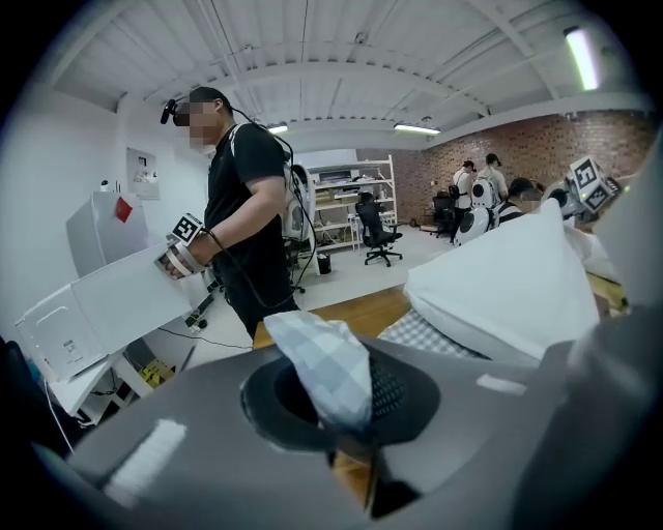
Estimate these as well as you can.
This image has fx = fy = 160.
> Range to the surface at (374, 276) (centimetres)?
208.8 centimetres from the camera.
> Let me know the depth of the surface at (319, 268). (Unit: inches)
The depth is 92.9 inches.
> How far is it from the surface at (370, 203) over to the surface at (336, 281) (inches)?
My estimate is 45.3 inches.
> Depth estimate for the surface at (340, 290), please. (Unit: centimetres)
Roughly 190.6 centimetres.
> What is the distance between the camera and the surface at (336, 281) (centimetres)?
212.2 centimetres or so.
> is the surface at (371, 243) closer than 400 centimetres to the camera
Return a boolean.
true
